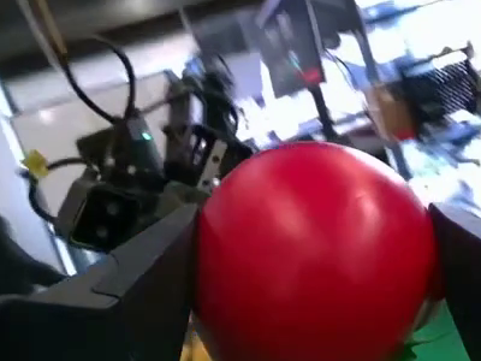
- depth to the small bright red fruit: 86mm.
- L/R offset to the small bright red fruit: Left by 4mm.
